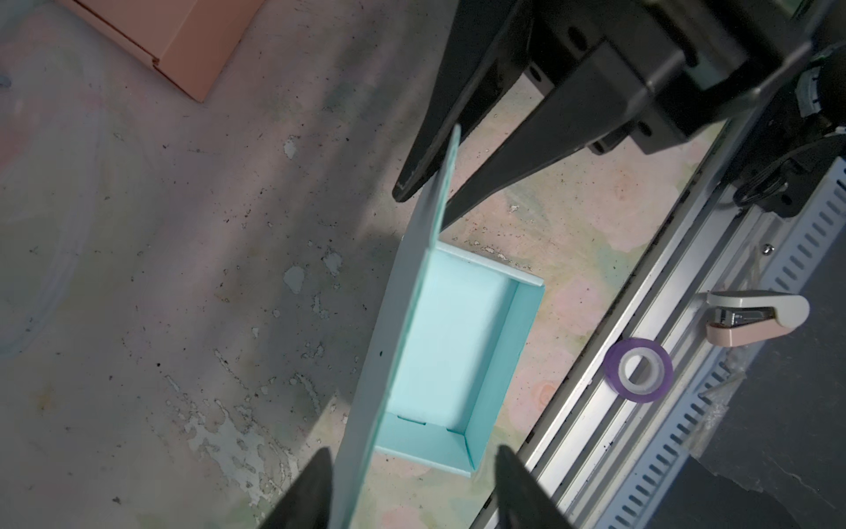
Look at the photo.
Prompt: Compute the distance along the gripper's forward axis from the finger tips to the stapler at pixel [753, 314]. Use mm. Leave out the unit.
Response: 152

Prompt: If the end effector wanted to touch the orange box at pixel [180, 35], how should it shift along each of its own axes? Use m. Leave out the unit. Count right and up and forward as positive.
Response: -0.154, +0.141, +0.194

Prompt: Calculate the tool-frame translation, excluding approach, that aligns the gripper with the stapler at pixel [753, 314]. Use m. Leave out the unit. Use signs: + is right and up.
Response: +0.294, -0.043

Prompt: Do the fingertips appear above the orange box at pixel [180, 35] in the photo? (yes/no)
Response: No

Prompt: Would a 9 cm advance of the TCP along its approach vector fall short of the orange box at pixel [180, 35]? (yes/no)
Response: Yes

